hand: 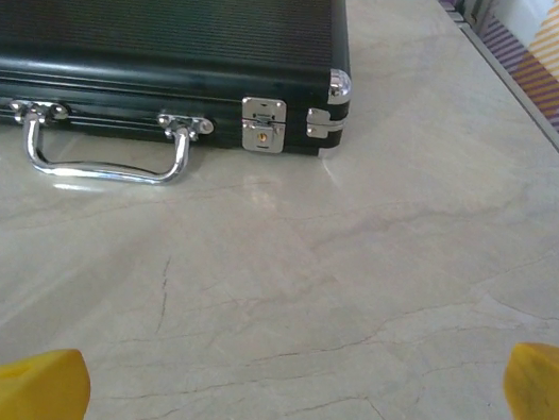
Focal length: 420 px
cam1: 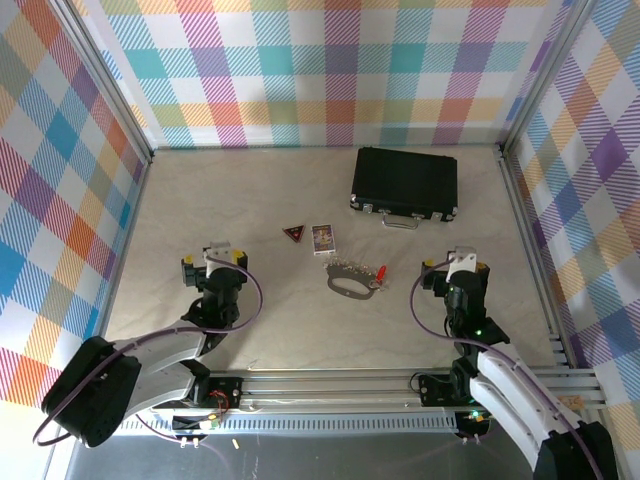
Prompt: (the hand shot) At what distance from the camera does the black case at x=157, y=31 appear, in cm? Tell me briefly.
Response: The depth is 27.3 centimeters.

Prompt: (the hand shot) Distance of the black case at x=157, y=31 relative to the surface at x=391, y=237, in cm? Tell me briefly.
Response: Just about 20.0 centimeters.

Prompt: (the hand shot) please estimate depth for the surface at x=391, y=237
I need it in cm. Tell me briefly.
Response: The camera is 25.6 centimeters from the surface at x=391, y=237.

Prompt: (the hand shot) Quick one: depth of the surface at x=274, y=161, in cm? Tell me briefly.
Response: Close to 29.4 centimeters.

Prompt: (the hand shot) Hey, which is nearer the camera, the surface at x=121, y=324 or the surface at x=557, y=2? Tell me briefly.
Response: The nearer one is the surface at x=121, y=324.

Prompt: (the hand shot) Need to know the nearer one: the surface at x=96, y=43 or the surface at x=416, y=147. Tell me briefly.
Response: the surface at x=96, y=43

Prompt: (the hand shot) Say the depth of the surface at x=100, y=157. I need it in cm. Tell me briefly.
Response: Looks like 28.5 centimeters.

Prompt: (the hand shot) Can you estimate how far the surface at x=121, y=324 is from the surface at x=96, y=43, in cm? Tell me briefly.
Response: I get 17.0 centimeters.

